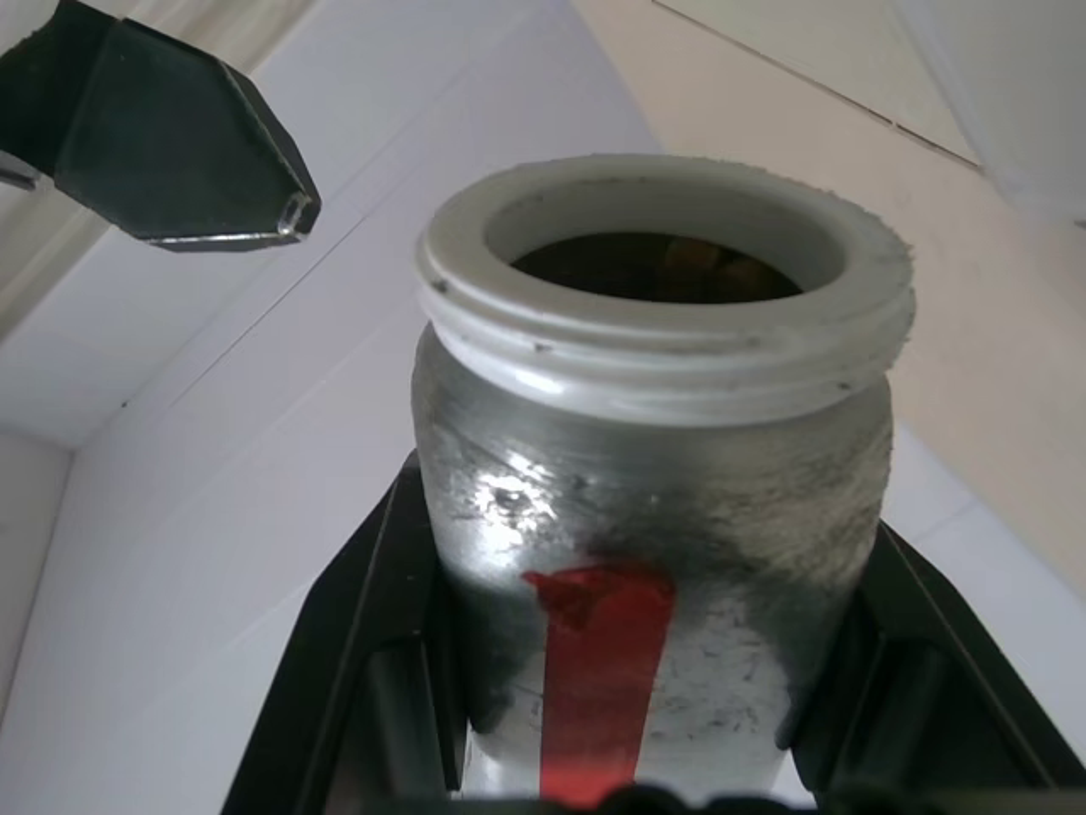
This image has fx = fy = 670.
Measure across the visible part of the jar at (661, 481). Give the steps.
Actual span ≈ 4.1 cm
Endpoints: (423, 472), (882, 491)
Span in the image = √((882 − 423)² + (491 − 472)²) = 459 px
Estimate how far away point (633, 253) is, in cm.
6.7
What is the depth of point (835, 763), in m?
0.068
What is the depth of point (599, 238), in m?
0.066
